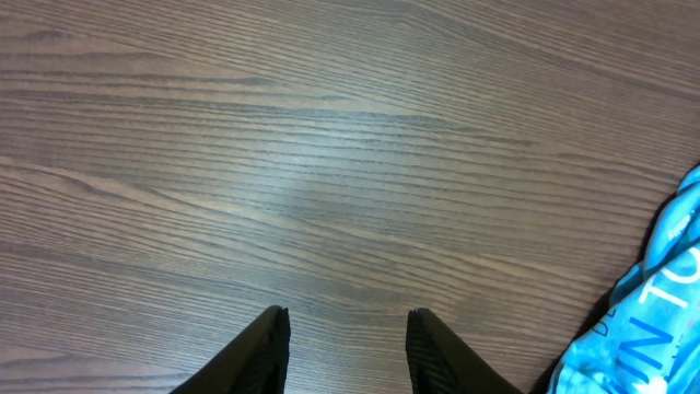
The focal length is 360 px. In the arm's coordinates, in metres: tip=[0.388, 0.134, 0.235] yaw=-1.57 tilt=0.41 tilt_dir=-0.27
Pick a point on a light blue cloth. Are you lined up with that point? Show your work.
Light blue cloth: pixel (636, 356)
Going straight down, the gripper lands at: (319, 222)
Gap right in the image ≈ 0.281 m
Gap up in the image ≈ -0.117 m
Image right, in the arm's axes = (cos(yaw), sin(yaw)) = (cos(-1.57), sin(-1.57)) = (0.001, -1.000)
Image up, in the arm's axes = (-sin(yaw), cos(yaw)) = (1.000, 0.001)
Move = gap right × image right + gap up × image up = 0.281 × (0.001, -1.000) + (-0.117) × (1.000, 0.001) = (-0.117, -0.281) m
Goal = tip + move = (0.388, 0.134) + (-0.117, -0.281) = (0.271, -0.147) m
Length of the move = √((-0.117)² + (-0.281)²) = 0.304 m
Lined up (within 0.02 m)? 0.304 ≥ 0.02, so no
